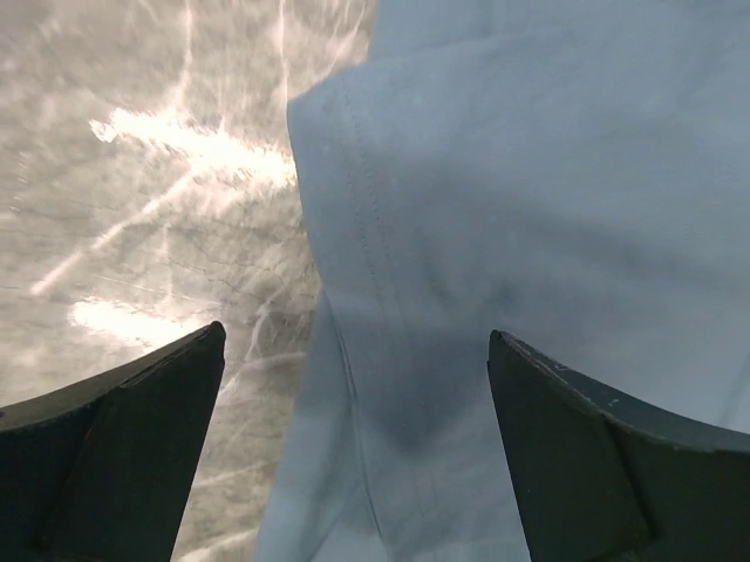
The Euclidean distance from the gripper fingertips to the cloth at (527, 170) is 9 centimeters.
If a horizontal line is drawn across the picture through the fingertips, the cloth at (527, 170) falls above it.
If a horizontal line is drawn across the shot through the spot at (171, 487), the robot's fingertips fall above it.
